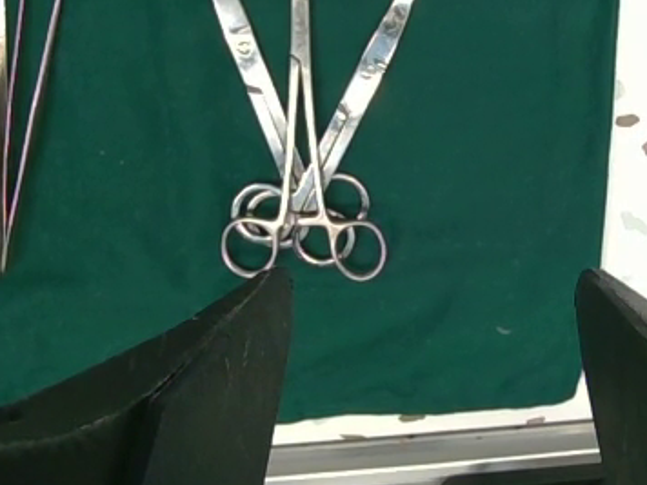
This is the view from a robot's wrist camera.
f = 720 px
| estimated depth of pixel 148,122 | 0.300 m. |
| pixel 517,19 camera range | 0.272 m. |
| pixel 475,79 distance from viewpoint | 0.285 m. |
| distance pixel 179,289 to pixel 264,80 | 0.105 m. |
